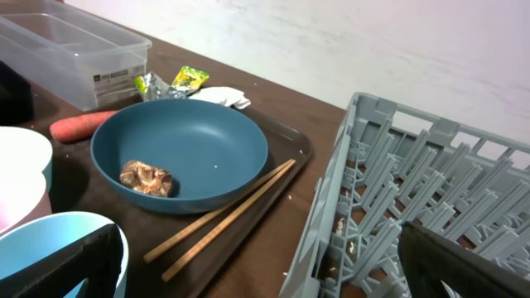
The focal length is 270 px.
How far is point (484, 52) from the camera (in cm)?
45.7
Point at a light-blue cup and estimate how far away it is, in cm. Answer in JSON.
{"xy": [48, 233], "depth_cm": 17.0}
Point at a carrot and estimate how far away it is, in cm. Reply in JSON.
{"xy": [72, 128], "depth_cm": 34.0}
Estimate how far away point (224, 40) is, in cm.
66.6
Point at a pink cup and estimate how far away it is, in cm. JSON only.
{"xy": [21, 203], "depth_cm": 24.4}
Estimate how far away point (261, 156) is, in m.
0.335
